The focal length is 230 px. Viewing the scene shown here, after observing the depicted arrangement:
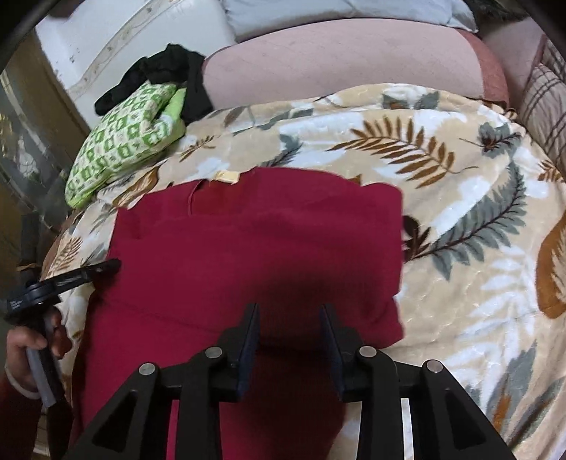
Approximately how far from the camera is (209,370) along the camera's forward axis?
0.212 ft

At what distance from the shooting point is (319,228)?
0.19 meters

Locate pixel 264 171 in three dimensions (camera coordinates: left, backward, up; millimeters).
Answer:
(24, -292, 78)

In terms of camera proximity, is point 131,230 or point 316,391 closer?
point 316,391

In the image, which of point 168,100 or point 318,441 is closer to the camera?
point 318,441

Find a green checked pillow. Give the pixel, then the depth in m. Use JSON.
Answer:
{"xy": [126, 135], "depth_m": 0.414}

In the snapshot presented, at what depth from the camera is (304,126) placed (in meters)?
0.32

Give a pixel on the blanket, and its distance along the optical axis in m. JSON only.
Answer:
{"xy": [466, 226], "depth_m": 0.167}

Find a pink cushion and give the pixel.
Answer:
[339,51]

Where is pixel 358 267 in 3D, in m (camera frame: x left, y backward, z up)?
(-0.054, -0.154, -0.026)

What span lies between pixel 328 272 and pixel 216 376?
11.3 centimetres

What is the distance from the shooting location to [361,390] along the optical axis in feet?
0.20

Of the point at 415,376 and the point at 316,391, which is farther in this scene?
the point at 316,391

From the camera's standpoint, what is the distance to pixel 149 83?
18.37 inches

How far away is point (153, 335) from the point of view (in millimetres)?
173

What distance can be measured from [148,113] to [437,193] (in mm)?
580

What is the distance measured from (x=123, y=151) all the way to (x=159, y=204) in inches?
10.94

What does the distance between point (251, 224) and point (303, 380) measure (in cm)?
15.1

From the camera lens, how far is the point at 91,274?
20.3 centimetres

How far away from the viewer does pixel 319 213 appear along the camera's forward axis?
0.656 ft
